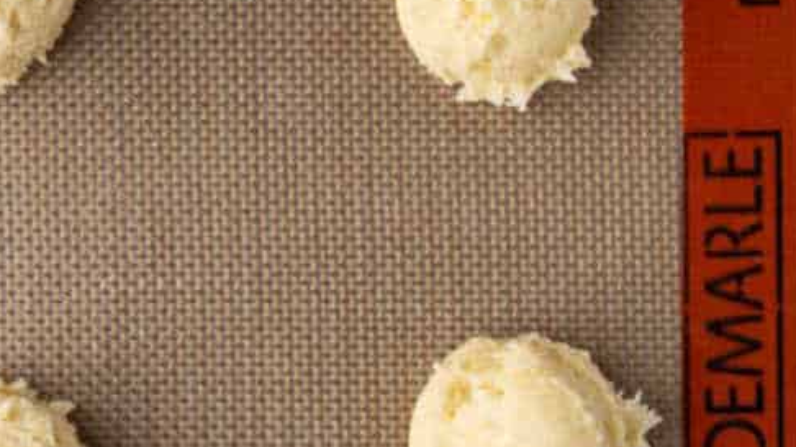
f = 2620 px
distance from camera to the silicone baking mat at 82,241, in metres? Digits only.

0.517

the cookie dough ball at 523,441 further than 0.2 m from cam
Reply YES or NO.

YES

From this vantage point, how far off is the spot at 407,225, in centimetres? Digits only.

51.6

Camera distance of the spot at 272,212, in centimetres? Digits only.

51.7

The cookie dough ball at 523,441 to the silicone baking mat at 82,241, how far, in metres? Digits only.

0.093

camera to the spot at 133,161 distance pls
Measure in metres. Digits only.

0.516

